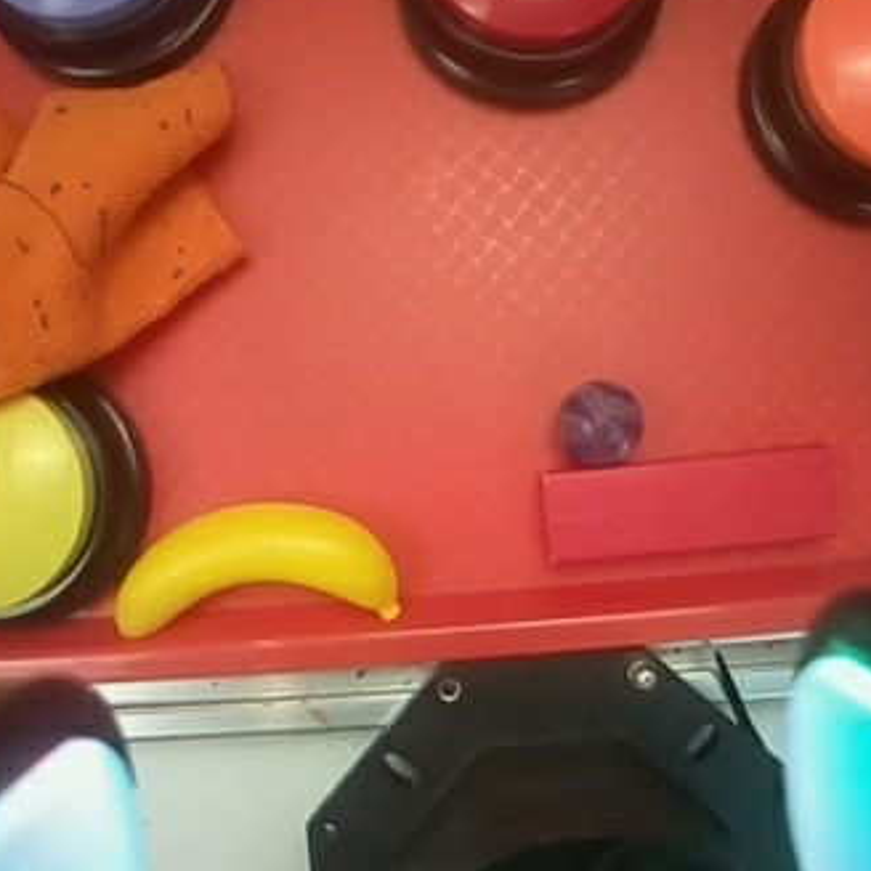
what length is the block near (689, 505)
Round it.
0.09 metres.

Does the block near (689, 505) surpass 0.041 metres in width? Return a boolean.
False

Depth to the block near (689, 505), please. Round it.
0.28 metres.

Tell me the distance from the camera to the ball near (604, 420). Round it.
0.27 metres.

